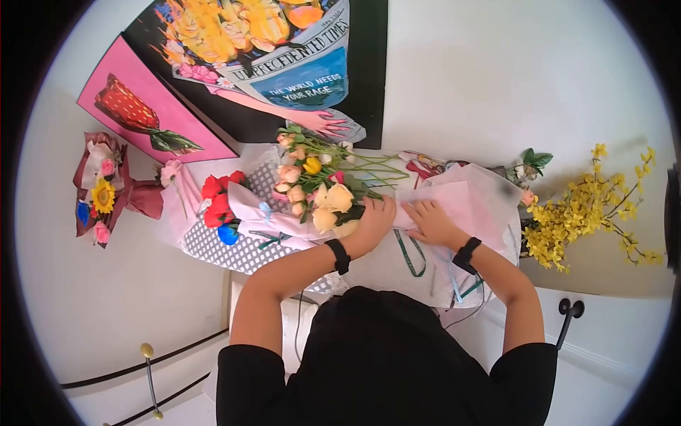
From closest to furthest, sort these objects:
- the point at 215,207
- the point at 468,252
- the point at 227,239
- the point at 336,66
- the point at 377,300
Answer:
the point at 336,66 < the point at 468,252 < the point at 215,207 < the point at 227,239 < the point at 377,300

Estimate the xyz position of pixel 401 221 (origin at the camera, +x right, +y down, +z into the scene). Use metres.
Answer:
(0.127, 0.008, 0.525)

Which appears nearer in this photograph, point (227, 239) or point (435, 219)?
point (435, 219)

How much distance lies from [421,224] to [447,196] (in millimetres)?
110

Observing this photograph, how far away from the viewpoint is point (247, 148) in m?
0.62

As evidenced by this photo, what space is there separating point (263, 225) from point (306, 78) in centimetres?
36.2

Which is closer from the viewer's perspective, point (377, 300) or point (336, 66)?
point (336, 66)

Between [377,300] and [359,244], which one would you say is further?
[377,300]

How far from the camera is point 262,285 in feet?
1.01

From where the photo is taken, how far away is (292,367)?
69.2 centimetres

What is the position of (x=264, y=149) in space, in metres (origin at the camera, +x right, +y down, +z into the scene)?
(-0.265, -0.212, 0.615)

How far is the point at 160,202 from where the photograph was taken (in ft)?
2.05

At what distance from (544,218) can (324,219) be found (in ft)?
1.96

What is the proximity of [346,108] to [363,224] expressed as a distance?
241 mm

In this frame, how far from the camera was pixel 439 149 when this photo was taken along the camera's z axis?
1.732 ft

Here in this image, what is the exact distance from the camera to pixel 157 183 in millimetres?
656

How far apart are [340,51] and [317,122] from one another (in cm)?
23.7

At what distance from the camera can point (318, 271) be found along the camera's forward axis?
1.247 feet

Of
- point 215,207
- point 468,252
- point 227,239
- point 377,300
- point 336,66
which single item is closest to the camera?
point 336,66

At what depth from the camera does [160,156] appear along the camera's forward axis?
61.7cm

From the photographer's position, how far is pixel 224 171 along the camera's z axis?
0.63 m

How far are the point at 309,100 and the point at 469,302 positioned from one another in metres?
0.61

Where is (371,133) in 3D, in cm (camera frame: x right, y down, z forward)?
(5.3, -20.0, 48.9)
